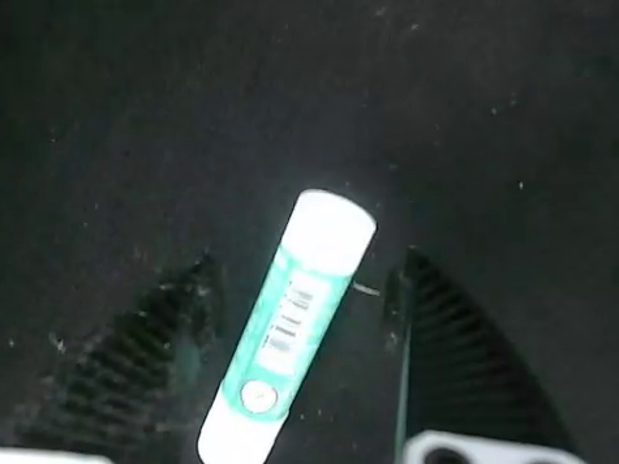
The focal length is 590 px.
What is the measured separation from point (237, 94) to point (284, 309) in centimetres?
5.4

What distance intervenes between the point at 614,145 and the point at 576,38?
0.030 meters

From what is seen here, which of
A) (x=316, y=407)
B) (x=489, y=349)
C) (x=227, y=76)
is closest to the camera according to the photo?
(x=489, y=349)

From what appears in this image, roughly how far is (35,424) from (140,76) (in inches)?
3.26

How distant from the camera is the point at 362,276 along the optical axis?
0.543ft

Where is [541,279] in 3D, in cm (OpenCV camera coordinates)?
(6.4, 1.3, 17.1)

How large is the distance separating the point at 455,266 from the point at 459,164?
0.029m

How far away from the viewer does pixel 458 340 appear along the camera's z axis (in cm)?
10.5

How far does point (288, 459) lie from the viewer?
192mm

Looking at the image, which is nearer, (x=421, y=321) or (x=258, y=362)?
(x=421, y=321)

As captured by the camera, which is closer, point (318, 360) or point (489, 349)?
point (489, 349)

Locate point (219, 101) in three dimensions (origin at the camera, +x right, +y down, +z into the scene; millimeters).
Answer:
(-22, -32, 141)

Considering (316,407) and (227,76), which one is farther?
(316,407)

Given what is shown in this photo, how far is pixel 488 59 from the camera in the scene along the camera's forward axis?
0.469 ft

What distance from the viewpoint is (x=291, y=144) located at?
0.148m

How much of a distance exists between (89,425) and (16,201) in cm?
8.3

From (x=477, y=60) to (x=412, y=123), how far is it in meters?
0.021

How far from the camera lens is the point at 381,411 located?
0.187 meters

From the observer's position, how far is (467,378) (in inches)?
3.84

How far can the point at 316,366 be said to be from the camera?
6.99 inches

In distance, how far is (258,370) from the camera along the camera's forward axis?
15.5 centimetres

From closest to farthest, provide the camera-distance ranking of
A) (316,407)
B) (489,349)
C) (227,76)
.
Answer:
(489,349), (227,76), (316,407)

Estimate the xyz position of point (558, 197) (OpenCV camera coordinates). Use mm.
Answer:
(65, -9, 160)
